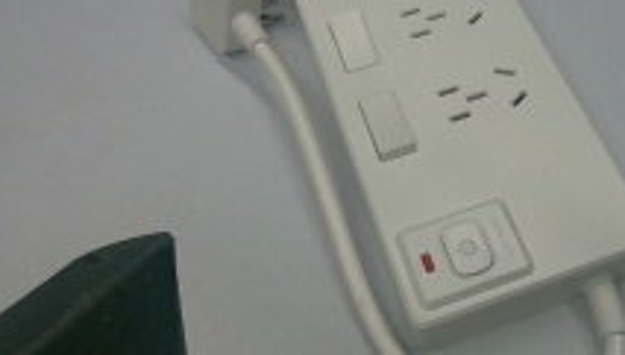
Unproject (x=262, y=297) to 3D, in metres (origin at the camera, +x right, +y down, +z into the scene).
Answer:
(-0.017, 0.044, 0.238)

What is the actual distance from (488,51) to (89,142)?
0.172 meters

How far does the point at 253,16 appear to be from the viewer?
0.284 meters

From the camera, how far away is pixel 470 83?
238 millimetres

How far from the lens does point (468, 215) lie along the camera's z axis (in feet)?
0.683

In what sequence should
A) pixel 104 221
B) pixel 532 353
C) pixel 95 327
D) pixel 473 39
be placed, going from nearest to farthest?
pixel 95 327 < pixel 532 353 < pixel 473 39 < pixel 104 221

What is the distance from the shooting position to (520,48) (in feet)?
0.794

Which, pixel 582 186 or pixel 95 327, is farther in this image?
pixel 582 186

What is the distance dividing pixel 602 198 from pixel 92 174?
0.668 feet

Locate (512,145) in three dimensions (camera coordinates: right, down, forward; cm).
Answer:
(7.1, -1.2, 22.0)

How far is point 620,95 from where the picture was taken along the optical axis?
0.249 meters

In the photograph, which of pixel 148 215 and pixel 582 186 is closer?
pixel 582 186

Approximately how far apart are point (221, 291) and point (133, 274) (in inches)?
6.43

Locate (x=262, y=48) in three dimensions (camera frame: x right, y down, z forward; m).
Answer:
(-0.019, -0.053, 0.274)

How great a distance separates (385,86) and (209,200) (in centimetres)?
8.3

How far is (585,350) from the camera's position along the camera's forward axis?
0.657 feet

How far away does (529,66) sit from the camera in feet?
0.776

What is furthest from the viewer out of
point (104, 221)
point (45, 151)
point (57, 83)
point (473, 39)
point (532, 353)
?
point (57, 83)

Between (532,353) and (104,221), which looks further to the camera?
(104,221)

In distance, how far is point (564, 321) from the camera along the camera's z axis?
207mm

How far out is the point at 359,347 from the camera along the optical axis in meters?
0.220

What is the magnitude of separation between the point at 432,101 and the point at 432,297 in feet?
0.259
